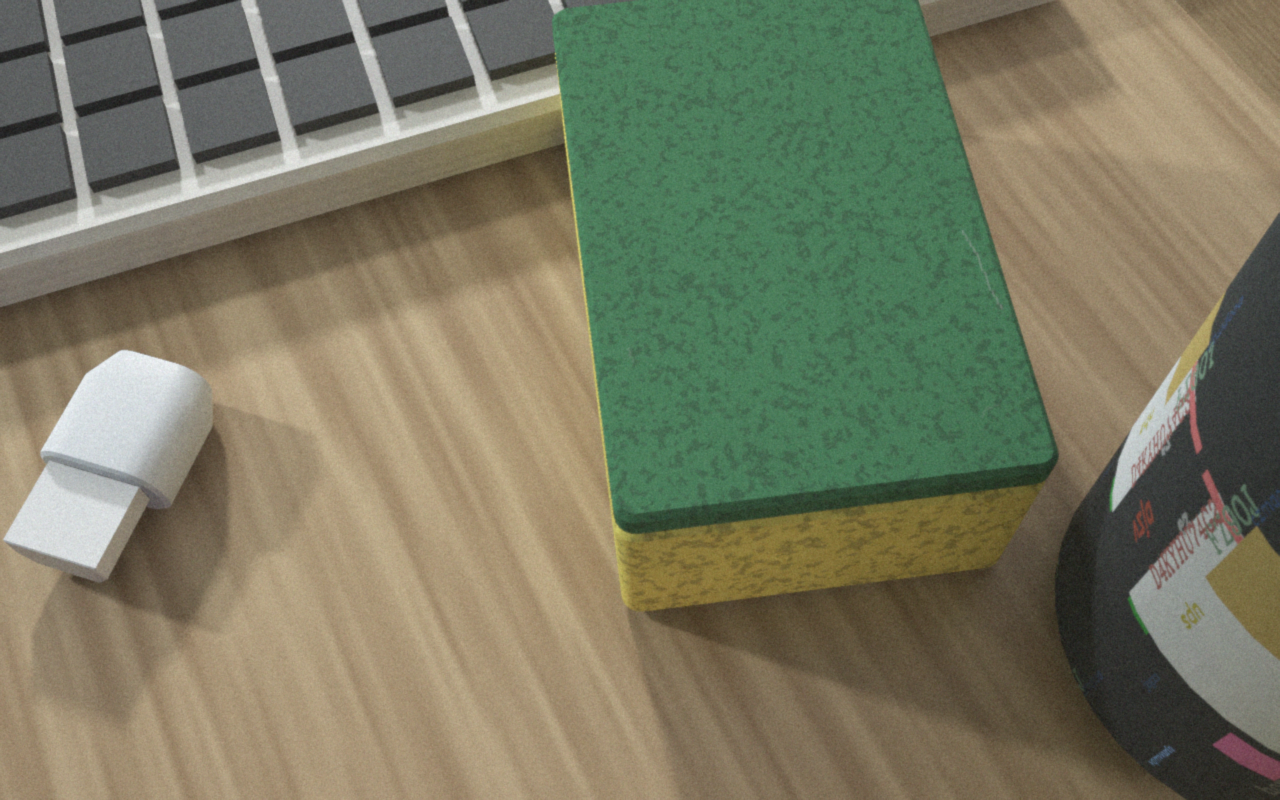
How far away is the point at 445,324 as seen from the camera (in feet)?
0.79

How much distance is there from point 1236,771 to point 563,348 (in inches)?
5.02

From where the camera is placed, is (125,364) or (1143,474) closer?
(1143,474)

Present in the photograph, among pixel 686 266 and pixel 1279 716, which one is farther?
pixel 686 266

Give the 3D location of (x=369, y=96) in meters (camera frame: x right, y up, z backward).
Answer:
(-0.051, 0.057, -0.244)

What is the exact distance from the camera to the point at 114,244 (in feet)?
0.78

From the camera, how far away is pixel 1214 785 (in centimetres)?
18.2

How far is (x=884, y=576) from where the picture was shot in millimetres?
211

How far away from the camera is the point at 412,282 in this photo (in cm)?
24.5

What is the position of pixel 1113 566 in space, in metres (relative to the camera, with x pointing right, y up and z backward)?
(0.065, -0.023, -0.179)

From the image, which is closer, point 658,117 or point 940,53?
point 658,117

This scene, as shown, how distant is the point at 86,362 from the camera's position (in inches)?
9.37

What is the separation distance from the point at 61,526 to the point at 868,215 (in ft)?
0.45

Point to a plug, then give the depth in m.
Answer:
(112, 462), 0.213 m

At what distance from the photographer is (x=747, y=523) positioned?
18.5 centimetres

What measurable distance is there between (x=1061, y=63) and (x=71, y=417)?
0.20m

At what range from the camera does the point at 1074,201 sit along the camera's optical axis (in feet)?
0.82

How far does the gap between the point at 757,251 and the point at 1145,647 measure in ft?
0.26
